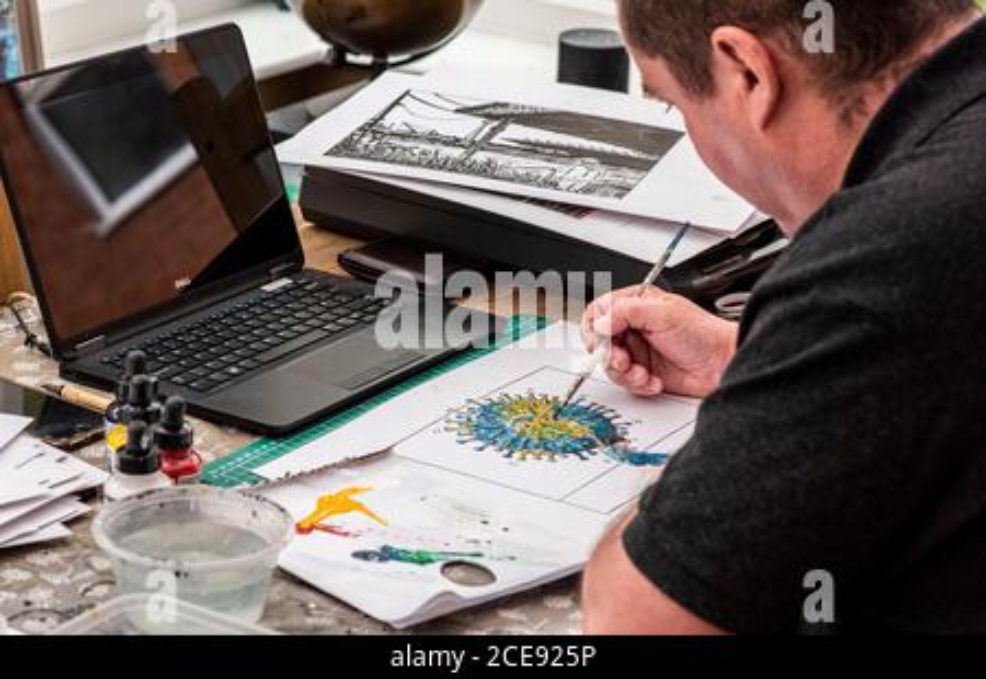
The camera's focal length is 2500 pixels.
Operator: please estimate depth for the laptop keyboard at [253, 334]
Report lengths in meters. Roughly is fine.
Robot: 1.93 m
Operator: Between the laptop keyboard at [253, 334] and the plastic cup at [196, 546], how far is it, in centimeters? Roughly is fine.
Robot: 38 cm
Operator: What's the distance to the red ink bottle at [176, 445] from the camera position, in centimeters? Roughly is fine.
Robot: 167 cm
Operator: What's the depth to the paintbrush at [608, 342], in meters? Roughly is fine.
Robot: 1.90 m
